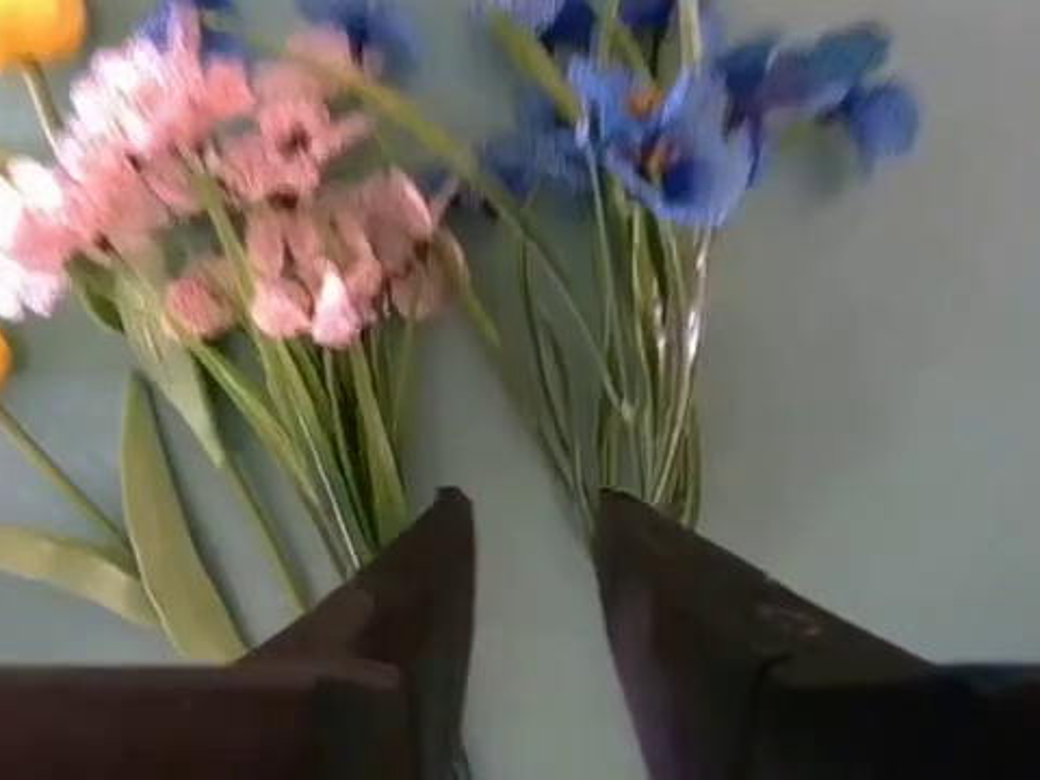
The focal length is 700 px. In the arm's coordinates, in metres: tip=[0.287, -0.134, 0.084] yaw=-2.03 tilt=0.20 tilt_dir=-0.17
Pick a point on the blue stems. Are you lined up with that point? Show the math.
Blue stems: pixel (642, 436)
Spot straight below the gripper: (529, 414)
Error right in the image ≈ 0.027 m
Error up in the image ≈ -0.001 m
Image right, in the arm's axes = (cos(yaw), sin(yaw)) = (cos(-2.03), sin(-2.03)) = (-0.443, -0.896)
Image up, in the arm's axes = (-sin(yaw), cos(yaw)) = (0.896, -0.443)
Move = error right × image right + error up × image up = 0.027 × (-0.443, -0.896) + (-0.001) × (0.896, -0.443) = (-0.013, -0.024) m
Target = tip + move = (0.287, -0.134) + (-0.013, -0.024) = (0.274, -0.158) m
Distance to move = √((-0.013)² + (-0.024)²) = 0.027 m
Lined up (within 0.02 m)? 0.027 ≥ 0.02, so no
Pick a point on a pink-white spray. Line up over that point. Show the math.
Pink-white spray: pixel (280, 176)
Spot straight below the gripper: (529, 414)
Error right in the image ≈ -0.058 m
Error up in the image ≈ 0.061 m
Image right, in the arm's axes = (cos(yaw), sin(yaw)) = (cos(-2.03), sin(-2.03)) = (-0.443, -0.896)
Image up, in the arm's axes = (-sin(yaw), cos(yaw)) = (0.896, -0.443)
Move = error right × image right + error up × image up = -0.058 × (-0.443, -0.896) + 0.061 × (0.896, -0.443) = (0.080, 0.025) m
Target = tip + move = (0.287, -0.134) + (0.080, 0.025) = (0.367, -0.109) m
Distance to move = √(0.080² + 0.025²) = 0.084 m
Already lined up (within 0.02 m)? 0.084 ≥ 0.02, so no
